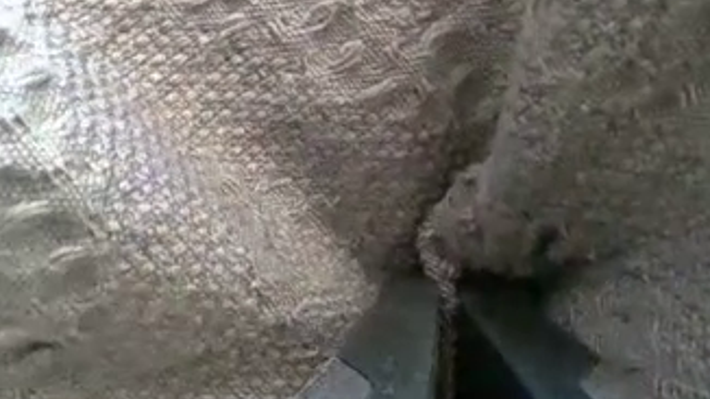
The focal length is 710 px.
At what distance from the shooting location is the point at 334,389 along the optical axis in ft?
0.22

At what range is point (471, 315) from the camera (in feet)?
0.28

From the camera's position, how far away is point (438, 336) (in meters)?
0.08

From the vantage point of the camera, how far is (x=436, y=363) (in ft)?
0.25

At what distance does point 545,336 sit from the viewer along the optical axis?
0.08 m

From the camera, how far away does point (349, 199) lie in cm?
10.3
